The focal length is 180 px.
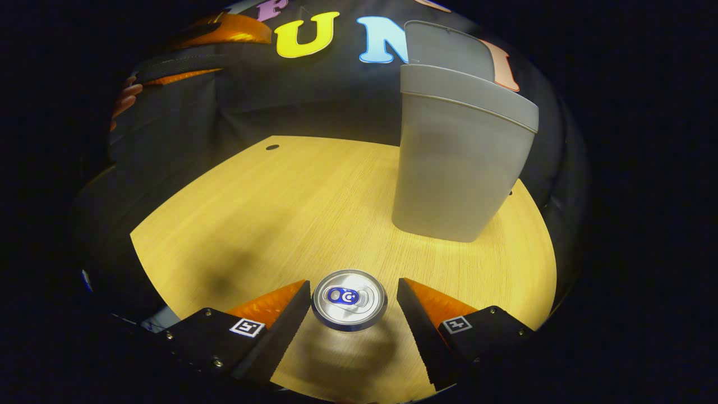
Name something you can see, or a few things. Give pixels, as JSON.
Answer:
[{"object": "can", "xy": [349, 299]}]

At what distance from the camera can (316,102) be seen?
0.568 metres

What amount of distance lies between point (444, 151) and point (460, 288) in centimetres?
22.5

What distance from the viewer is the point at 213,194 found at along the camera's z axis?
37.3 cm

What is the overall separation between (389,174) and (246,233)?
0.364 m

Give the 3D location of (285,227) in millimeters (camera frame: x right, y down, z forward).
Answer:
(-125, 44, 304)

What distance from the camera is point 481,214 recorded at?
0.227m

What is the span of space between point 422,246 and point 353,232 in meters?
0.120

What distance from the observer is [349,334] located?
169 millimetres

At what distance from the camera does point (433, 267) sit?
245 mm

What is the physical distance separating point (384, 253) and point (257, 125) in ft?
2.561

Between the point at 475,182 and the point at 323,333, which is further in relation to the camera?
the point at 475,182

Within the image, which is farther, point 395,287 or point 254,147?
point 254,147

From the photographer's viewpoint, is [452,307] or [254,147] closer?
[452,307]

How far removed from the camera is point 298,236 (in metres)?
0.290

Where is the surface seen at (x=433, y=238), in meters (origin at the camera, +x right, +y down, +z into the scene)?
(0.139, 0.064, 0.289)

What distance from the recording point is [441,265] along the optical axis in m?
0.246

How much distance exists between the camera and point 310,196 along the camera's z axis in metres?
0.373
